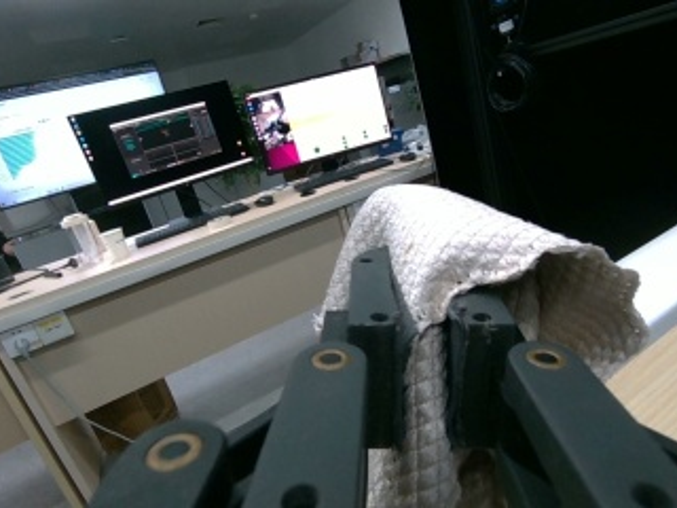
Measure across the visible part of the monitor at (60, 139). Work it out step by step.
True span ≈ 86.3 cm
Endpoints: (50, 80), (69, 189)
Span in pixels = √((69 - 50)² + (189 - 80)²) = 111 px
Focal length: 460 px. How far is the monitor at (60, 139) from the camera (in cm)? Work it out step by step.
Distance = focal length × true span / span in pixels = 460 × 86.3 / 111 = 357.6 cm
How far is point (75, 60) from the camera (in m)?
4.741
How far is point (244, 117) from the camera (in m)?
1.986
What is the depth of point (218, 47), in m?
5.927
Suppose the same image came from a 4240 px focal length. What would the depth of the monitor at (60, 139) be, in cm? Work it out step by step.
Distance = focal length × true span / span in pixels = 4240 × 86.3 / 111 = 3296.5 cm
